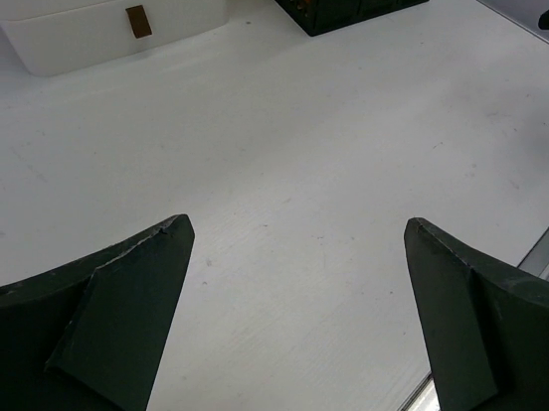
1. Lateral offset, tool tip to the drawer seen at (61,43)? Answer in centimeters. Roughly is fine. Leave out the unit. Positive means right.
-29
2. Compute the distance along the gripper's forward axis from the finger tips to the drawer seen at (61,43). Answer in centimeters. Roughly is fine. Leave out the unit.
32
